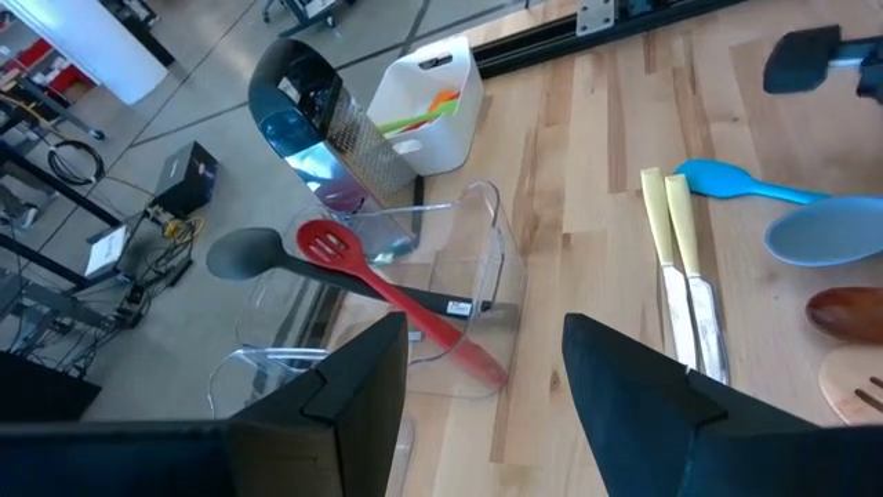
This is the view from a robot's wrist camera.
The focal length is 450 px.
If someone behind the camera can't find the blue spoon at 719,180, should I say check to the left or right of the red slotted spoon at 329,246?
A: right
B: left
A
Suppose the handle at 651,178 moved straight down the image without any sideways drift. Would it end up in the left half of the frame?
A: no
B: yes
A
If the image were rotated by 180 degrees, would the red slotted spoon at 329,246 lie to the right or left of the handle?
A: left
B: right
B
